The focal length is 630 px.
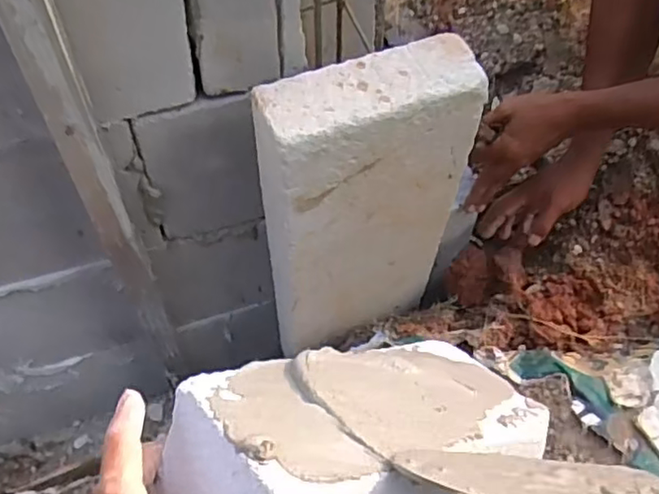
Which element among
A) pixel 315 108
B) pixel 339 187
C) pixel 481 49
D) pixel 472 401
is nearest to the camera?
pixel 472 401

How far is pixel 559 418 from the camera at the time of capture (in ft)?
2.131

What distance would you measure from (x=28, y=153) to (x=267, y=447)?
0.391 meters

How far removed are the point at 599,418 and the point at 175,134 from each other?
0.507 m

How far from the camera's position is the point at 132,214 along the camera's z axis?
0.642 m

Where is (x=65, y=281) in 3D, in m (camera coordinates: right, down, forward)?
(-0.291, 0.038, 0.697)

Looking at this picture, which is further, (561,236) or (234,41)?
(561,236)

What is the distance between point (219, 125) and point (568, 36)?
68.0cm

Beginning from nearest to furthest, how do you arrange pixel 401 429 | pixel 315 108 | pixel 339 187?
pixel 401 429
pixel 315 108
pixel 339 187

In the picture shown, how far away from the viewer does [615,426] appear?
636 mm

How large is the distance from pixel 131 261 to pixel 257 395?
1.258 feet

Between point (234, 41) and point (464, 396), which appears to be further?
point (234, 41)

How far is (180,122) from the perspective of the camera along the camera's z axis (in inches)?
22.42

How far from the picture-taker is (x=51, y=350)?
0.815m

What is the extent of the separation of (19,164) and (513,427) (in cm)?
44.9

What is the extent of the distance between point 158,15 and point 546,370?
20.49 inches

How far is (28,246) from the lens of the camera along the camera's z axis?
0.630 m

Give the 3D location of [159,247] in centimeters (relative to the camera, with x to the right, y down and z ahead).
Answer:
(-19.0, 0.1, 70.5)

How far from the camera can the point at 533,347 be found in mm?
741

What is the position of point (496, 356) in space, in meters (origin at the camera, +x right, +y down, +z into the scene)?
(0.193, 0.126, 0.720)

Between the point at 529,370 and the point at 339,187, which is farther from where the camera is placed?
the point at 529,370

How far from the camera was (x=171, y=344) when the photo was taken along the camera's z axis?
830 millimetres

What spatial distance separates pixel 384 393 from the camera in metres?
0.334
